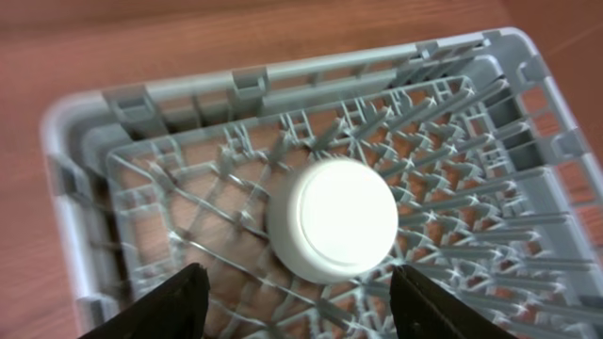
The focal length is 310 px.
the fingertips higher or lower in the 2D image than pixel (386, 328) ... Higher.
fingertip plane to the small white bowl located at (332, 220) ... 13.1 cm.
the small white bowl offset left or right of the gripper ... Right by 2.5 cm.
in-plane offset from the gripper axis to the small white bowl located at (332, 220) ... Right by 2.5 cm, then down by 6.7 cm.
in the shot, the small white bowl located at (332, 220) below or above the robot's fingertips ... Above.
